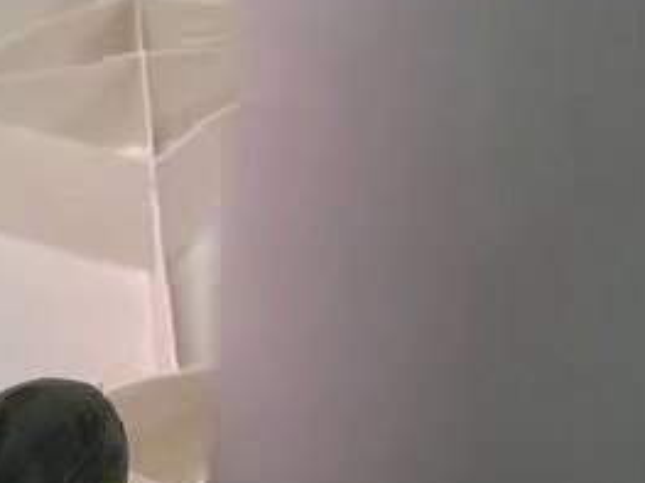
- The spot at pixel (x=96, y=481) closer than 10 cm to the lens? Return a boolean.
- true
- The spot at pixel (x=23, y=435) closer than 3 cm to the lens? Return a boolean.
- false
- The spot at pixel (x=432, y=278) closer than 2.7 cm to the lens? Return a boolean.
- false
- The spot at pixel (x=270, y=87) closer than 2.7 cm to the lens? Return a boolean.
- false
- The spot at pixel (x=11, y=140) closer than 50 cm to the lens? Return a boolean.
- true
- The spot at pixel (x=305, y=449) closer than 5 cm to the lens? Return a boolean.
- false
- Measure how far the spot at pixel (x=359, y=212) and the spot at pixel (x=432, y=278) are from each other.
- ~0.6 cm
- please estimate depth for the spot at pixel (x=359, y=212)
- ~5.7 cm
